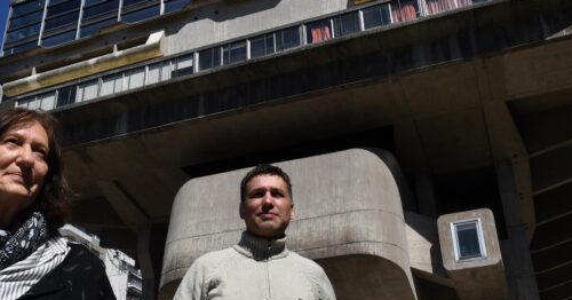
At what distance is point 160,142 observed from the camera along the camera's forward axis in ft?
70.3

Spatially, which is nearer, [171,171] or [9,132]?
[9,132]

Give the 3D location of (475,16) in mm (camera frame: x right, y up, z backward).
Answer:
(5397, 3823, -17927)

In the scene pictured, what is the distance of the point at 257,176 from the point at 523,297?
1860 centimetres

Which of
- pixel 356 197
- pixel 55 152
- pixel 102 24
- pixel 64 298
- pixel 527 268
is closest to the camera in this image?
pixel 64 298

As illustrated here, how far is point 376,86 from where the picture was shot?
18846 millimetres

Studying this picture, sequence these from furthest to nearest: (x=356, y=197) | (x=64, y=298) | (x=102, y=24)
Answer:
(x=102, y=24) → (x=356, y=197) → (x=64, y=298)

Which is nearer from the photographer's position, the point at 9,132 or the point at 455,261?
the point at 9,132

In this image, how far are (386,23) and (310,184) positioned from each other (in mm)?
5392

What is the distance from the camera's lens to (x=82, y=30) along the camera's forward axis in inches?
1024

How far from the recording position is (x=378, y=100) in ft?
64.2

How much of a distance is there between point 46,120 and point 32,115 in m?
0.06

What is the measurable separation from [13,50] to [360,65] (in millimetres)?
16802

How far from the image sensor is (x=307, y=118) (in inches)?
802

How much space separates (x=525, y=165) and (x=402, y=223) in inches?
270

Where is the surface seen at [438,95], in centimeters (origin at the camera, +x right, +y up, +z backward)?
(473, 170, -1945)

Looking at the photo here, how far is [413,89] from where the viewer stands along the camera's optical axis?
19120 mm

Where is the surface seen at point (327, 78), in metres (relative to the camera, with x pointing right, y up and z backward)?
(1.28, 2.22, -19.13)

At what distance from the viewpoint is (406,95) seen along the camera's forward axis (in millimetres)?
19407

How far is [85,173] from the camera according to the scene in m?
22.9

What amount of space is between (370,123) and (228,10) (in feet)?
25.3

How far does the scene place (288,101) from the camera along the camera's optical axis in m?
19.3

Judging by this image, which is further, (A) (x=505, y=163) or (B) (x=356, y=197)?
(A) (x=505, y=163)
